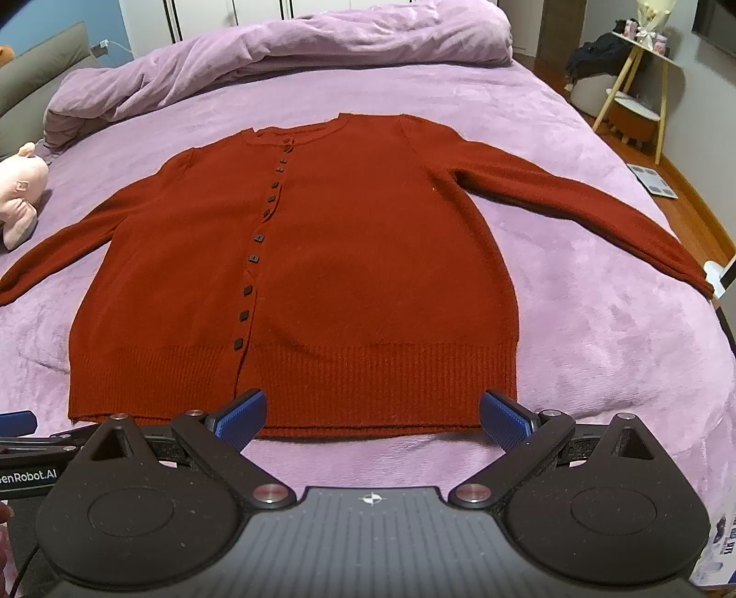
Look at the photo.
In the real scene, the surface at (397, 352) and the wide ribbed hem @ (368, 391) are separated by 4.1cm, point to point.
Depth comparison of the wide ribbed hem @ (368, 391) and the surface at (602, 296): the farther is the surface at (602, 296).
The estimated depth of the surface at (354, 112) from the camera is 57.1cm.
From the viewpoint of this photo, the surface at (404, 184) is 41.5cm away.
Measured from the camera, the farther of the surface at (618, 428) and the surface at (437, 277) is the surface at (437, 277).
